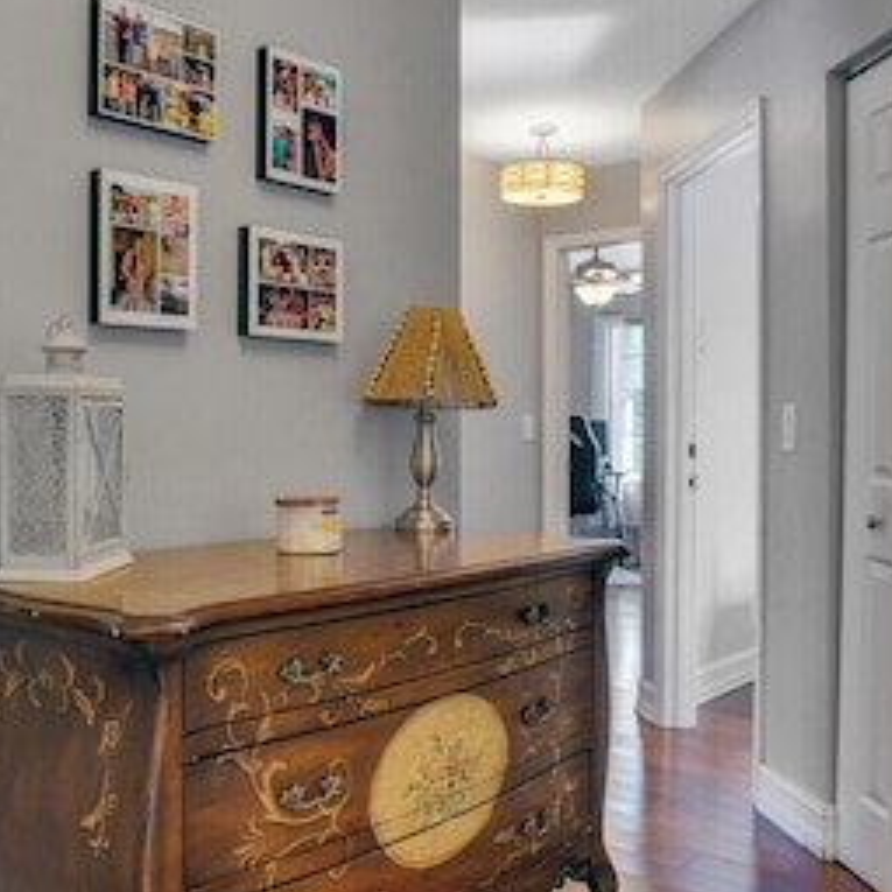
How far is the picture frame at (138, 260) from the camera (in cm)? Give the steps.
Endpoints: (144, 175), (144, 330)
Physical size: about 26.7 cm
Size in the image = 330 - 175 = 155 px
Focal length: about 1140 px
Depth = focal length * physical size / size in the image = 1140 * 26.7 / 155 = 196.4 cm
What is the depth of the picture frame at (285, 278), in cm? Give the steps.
Endpoints: (292, 232), (292, 342)
Physical size: about 21.7 cm
Size in the image = 342 - 232 = 110 px
Depth = focal length * physical size / size in the image = 1140 * 21.7 / 110 = 224.9 cm
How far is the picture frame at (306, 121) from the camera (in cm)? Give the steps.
Endpoints: (298, 54), (298, 189)
Physical size: about 26.8 cm
Size in the image = 189 - 54 = 135 px
Depth = focal length * physical size / size in the image = 1140 * 26.8 / 135 = 226.3 cm
